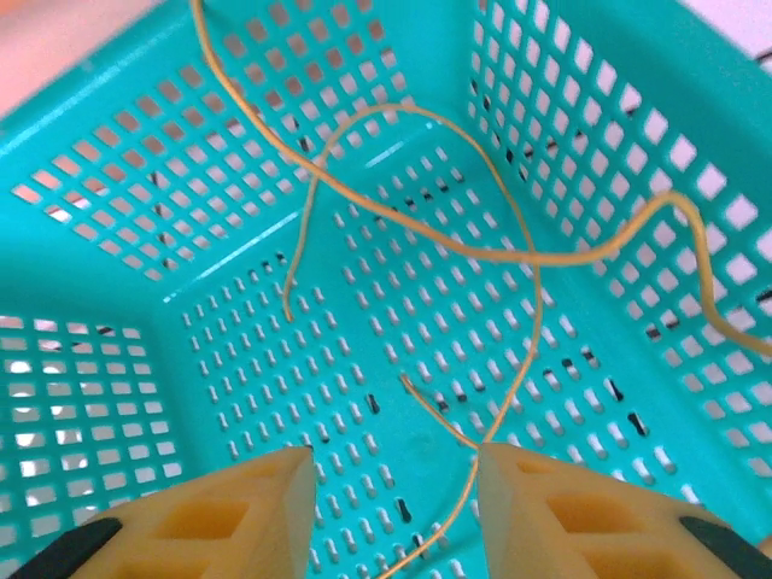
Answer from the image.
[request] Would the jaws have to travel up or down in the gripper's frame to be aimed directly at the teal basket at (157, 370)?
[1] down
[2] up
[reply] 1
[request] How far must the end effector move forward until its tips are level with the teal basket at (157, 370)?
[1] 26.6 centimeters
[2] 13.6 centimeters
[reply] 2
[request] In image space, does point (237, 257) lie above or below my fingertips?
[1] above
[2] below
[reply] 1
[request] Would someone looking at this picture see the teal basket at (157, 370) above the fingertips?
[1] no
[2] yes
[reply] 2
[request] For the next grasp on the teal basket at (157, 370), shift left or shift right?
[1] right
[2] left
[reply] 2
